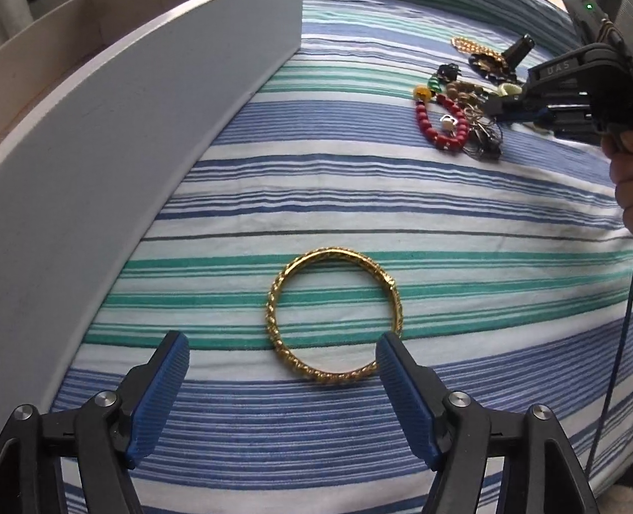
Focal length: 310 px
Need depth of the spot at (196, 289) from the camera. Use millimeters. 145 millimeters, roughly.
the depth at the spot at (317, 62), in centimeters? It's roughly 25.9 centimeters from the lens.
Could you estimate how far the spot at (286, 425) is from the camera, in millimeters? Looks like 120 millimeters.
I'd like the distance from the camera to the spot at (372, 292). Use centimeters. 15.4 centimeters from the camera.
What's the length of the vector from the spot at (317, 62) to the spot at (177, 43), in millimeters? About 180 millimeters.
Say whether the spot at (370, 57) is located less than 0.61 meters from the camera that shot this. Yes
